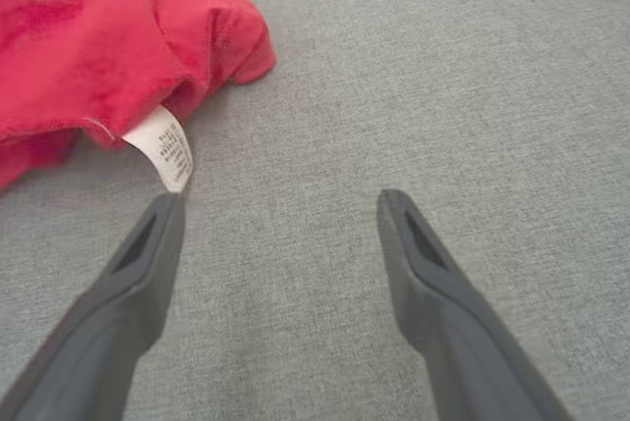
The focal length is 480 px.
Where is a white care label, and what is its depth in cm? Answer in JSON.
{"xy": [155, 137], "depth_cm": 19.5}
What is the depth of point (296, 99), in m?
0.226
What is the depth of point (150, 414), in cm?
15.0
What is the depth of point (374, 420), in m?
0.141
